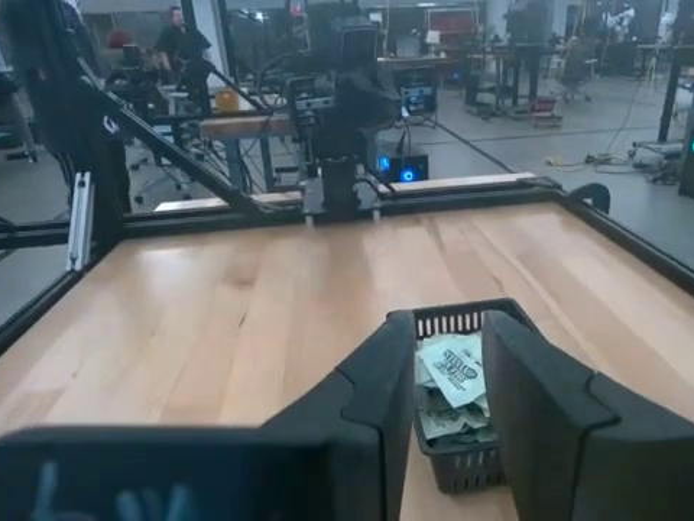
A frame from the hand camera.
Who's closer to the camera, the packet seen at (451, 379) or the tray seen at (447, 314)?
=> the packet
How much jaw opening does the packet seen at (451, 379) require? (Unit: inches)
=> ~1.3 inches
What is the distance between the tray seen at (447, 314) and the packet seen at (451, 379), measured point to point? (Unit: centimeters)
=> ~8.5 centimeters
